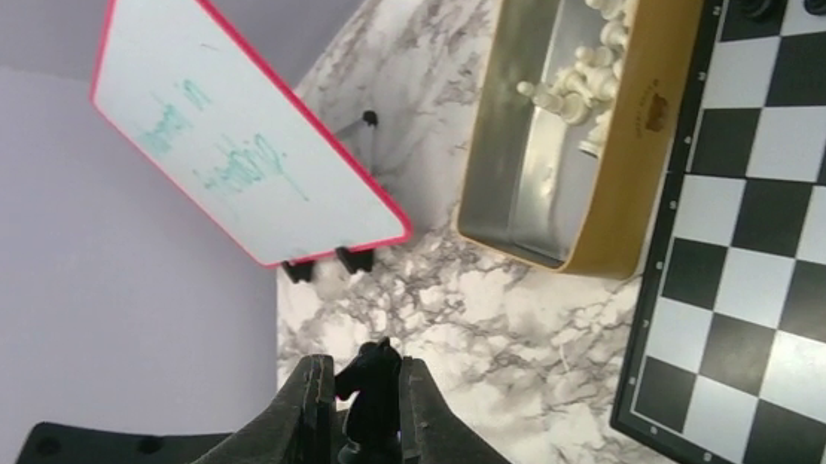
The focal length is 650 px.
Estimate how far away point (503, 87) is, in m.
0.430
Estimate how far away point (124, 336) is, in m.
0.829
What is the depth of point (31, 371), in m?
0.772
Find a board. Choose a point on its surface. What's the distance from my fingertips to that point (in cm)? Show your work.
Where the fingertips would meet: at (370, 370), depth ≈ 14.9 cm
Board: at (191, 94), depth ≈ 57.7 cm
Ahead = object depth - fingertip depth = 57.7 - 14.9 = 42.8 cm
Right of the fingertips ≈ -17.6 cm
Down from the fingertips ≈ -19.2 cm
Total distance = sqrt(ahead^2 + right^2 + down^2) = sqrt(42.8^2 + (-17.6)^2 + (-19.2)^2) = 50.1 cm
